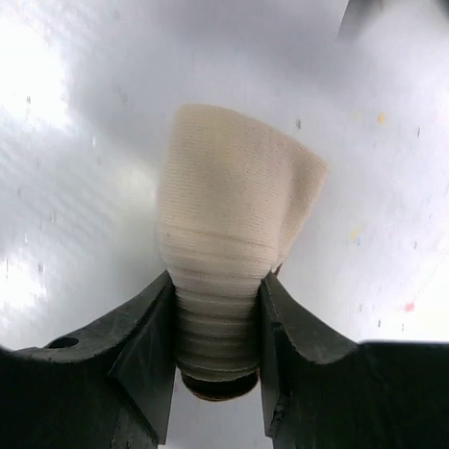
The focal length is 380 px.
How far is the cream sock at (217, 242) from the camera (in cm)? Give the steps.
True span: about 8.3 cm
Opposite edges: (177, 364), (258, 121)
Span in the image = sqrt((258 - 177)^2 + (364 - 121)^2) = 256 px
Distance = focal length * true span / span in the image = 380 * 8.3 / 256 = 12.3 cm
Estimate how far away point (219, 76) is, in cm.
16.2
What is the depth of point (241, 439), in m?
0.164
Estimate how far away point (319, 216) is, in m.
0.174
